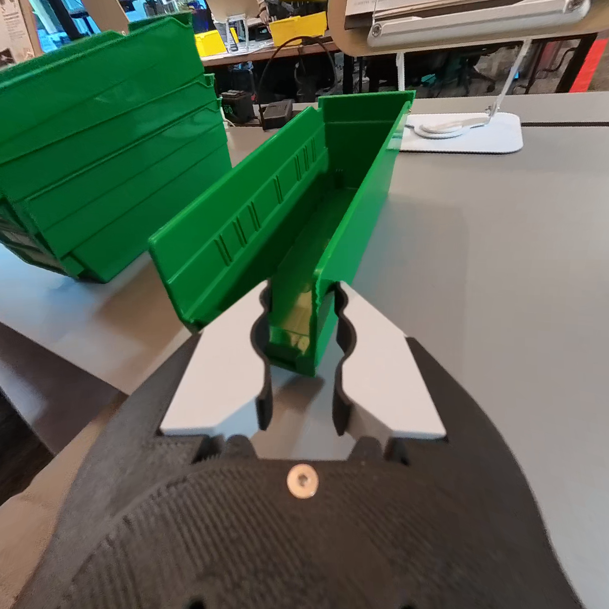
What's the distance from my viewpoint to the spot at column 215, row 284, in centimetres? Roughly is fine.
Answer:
That's 19 cm.
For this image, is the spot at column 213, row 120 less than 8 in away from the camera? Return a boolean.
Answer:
false
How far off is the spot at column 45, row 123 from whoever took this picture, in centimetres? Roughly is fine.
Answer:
It's 21 cm away.
